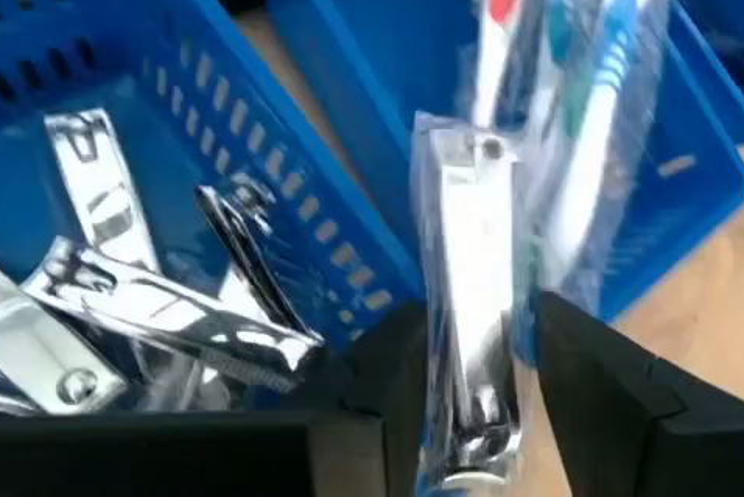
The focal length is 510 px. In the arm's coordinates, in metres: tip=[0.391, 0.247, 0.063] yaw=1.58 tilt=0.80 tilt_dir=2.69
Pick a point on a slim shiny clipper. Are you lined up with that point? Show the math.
Slim shiny clipper: at (467, 310)
Going straight down, the gripper lands at: (480, 310)
Offset right in the image ≈ -0.004 m
Offset up in the image ≈ 0.000 m
Image right, in the arm's axes = (cos(yaw), sin(yaw)) = (cos(1.58), sin(1.58)) = (-0.009, 1.000)
Image up, in the arm's axes = (-sin(yaw), cos(yaw)) = (-1.000, -0.009)
Move = offset right · image right + offset up · image up = -0.004 · (-0.009, 1.000) + 0.000 · (-1.000, -0.009) = (0.000, -0.004) m
New position = tip + move = (0.391, 0.247) + (0.000, -0.004) = (0.391, 0.243) m
Length of the move = √(0.000² + (-0.004)²) = 0.004 m
Lined up (within 0.02 m)? 0.004 < 0.02, so yes
